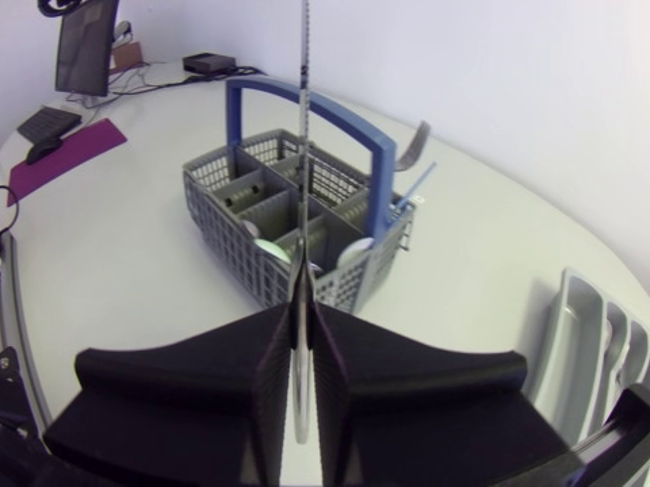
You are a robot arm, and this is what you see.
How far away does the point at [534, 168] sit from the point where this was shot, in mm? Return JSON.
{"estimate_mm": 563}
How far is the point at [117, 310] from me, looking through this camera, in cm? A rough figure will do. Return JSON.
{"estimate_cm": 31}
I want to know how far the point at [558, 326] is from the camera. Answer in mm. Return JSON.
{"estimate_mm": 275}
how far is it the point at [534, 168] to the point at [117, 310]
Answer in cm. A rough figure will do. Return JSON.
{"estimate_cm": 81}
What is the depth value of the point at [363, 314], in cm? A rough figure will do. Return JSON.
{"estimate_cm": 34}
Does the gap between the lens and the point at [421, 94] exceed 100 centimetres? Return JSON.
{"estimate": false}
